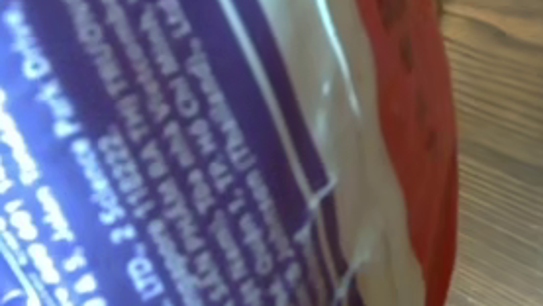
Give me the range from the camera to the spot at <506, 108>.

345 millimetres

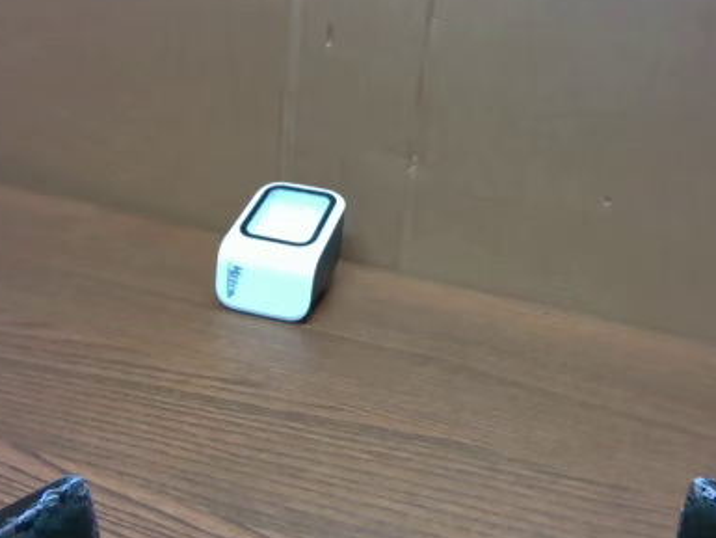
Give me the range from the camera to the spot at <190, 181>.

728 millimetres

